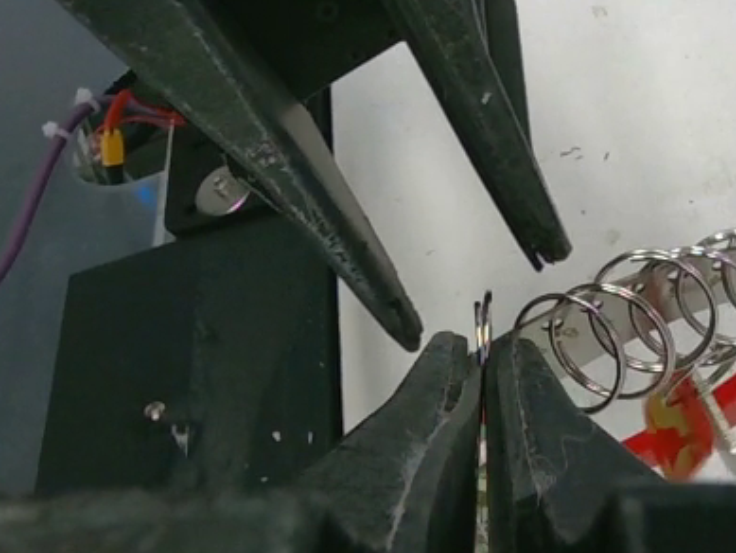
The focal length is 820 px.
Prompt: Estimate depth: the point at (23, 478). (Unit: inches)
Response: Approximately 14.6 in.

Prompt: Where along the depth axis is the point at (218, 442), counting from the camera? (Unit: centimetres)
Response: Approximately 33.8 cm.

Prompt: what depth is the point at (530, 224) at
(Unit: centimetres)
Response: Approximately 14.6 cm.

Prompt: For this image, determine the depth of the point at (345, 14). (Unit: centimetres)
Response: Approximately 18.7 cm.

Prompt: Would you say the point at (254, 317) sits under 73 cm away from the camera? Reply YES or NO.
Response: YES.

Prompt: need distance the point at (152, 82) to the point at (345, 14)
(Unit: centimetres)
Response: Approximately 5.8 cm.

